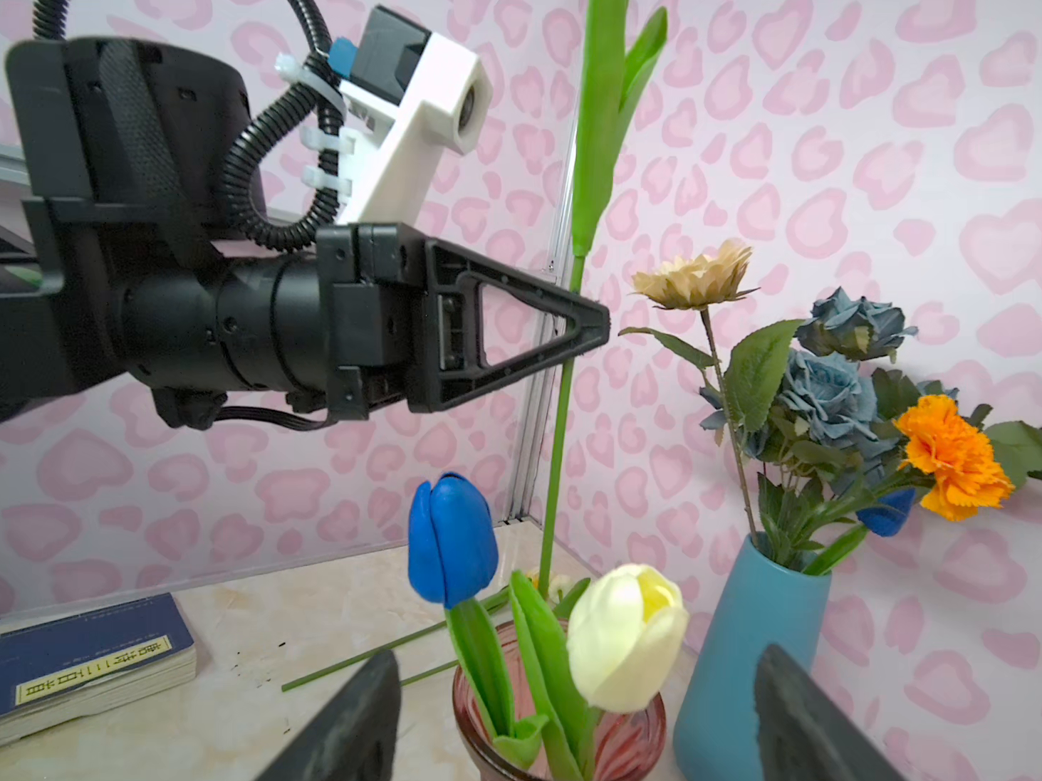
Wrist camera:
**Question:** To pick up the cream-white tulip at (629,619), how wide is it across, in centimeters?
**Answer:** It's about 3.1 centimeters across.

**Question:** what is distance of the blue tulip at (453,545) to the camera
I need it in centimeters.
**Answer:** 15.9 centimeters from the camera.

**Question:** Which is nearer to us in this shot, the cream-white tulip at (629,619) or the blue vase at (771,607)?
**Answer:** The cream-white tulip, it seems.

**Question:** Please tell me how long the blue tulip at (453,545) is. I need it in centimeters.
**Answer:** Best guess, 4.3 centimeters.

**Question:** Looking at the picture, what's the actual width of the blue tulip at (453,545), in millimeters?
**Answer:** Probably around 29 millimeters.

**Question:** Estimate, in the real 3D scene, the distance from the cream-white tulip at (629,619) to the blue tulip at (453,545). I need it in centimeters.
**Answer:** approx 6.5 centimeters

